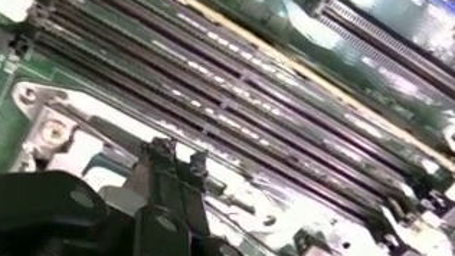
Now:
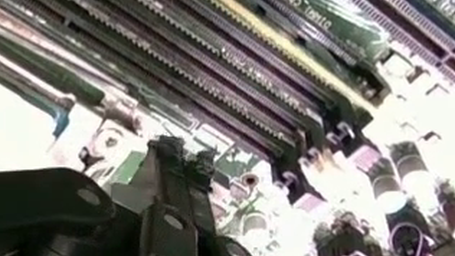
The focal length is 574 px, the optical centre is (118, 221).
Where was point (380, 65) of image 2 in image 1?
[453, 142]
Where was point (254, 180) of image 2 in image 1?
[349, 244]
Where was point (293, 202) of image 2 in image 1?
out of view
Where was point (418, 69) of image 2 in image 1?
out of view
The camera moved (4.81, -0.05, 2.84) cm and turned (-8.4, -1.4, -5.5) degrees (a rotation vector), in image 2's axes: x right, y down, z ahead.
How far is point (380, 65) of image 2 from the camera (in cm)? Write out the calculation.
Same point in image 1: (453, 142)
Lens distortion: small
Without the rotation = (453, 142) rotated by (8.4, 1.4, 5.5) degrees = (492, 87)
Parallax in x = 492 - 380 = 112 px
Pixels from centre = 492 - 118 = 374 px
Depth = (focal length × move right - pixels from centre × move ahead) / parallax = (574 × 4.81 - 374 × 2.84) / 112 = (2760.94 - 1062.16) / 112 = 1698.78 / 112 = 15.2 cm
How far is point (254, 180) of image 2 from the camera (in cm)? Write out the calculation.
Same point in image 1: (349, 244)
Lens distortion: small
Without the rotation = (349, 244) rotated by (8.4, 1.4, 5.5) degrees = (367, 183)
Parallax in x = 367 - 254 = 113 px
Pixels from centre = 367 - 118 = 249 px
Depth = (focal length × move right - pixels from centre × move ahead) / parallax = (574 × 4.81 - 249 × 2.84) / 113 = (2760.94 - 707.16) / 113 = 2053.78 / 113 = 18.2 cm
